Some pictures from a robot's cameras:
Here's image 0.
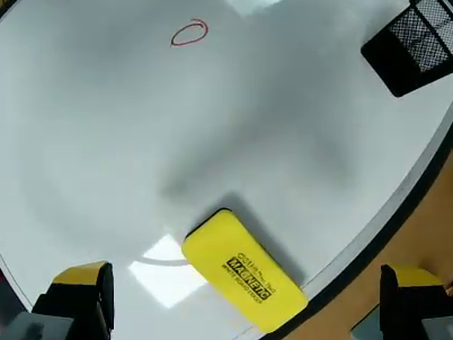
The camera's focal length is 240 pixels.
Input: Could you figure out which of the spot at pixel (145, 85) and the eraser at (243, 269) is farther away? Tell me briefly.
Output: The spot at pixel (145, 85) is further.
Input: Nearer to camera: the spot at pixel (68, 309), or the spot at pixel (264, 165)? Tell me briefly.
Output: The spot at pixel (68, 309).
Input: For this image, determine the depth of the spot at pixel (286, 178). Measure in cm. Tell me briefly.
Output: Looks like 20 cm.
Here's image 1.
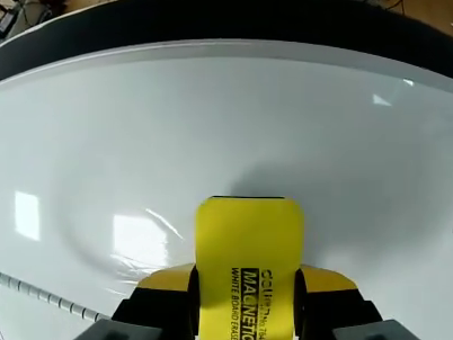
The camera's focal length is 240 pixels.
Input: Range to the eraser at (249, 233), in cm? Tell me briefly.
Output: Roughly 9 cm from the viewpoint.
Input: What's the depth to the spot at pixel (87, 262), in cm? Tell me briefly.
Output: Somewhere near 16 cm.
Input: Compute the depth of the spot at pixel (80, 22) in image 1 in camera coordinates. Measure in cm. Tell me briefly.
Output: 18 cm or so.
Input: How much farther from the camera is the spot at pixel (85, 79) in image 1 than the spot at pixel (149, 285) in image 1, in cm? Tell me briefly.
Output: Around 9 cm deeper.
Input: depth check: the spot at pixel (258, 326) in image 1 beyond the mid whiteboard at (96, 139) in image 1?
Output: no
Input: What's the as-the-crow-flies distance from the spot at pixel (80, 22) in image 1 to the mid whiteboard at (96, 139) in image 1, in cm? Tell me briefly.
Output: 14 cm
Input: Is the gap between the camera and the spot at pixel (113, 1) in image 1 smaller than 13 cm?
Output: no
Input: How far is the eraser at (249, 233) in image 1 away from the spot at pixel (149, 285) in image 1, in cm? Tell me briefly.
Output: That's roughly 5 cm.
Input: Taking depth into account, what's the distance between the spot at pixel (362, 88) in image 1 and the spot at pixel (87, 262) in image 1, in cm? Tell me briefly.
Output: Straight line: 25 cm.
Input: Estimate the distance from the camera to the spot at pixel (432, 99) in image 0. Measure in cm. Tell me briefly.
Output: Roughly 21 cm from the viewpoint.
